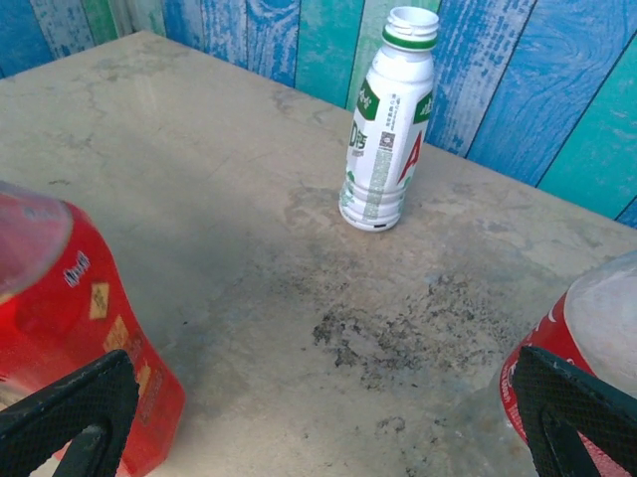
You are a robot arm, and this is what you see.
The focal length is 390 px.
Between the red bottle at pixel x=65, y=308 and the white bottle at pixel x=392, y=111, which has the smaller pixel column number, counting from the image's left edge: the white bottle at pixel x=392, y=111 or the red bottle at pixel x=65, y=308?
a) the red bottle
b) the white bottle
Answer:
a
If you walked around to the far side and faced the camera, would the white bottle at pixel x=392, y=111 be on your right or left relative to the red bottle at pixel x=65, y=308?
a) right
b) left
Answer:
b
